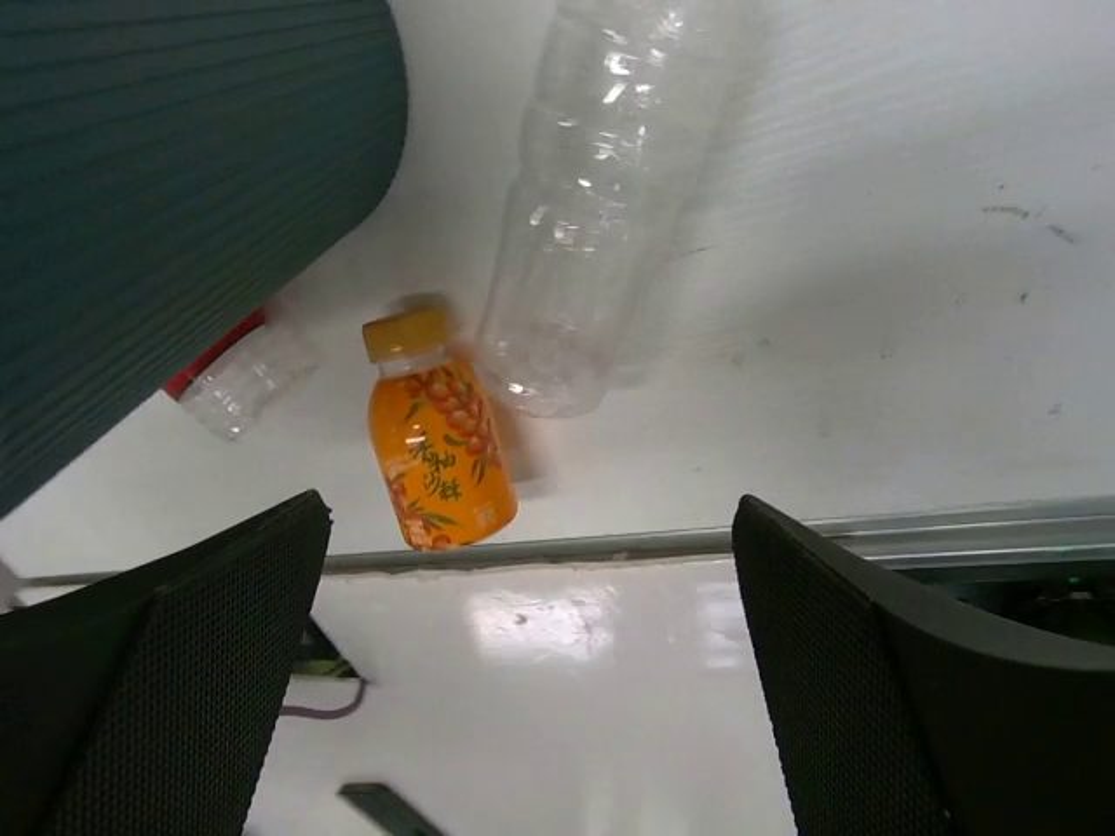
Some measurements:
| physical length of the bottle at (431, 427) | 4.6 inches |
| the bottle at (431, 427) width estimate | 2.4 inches |
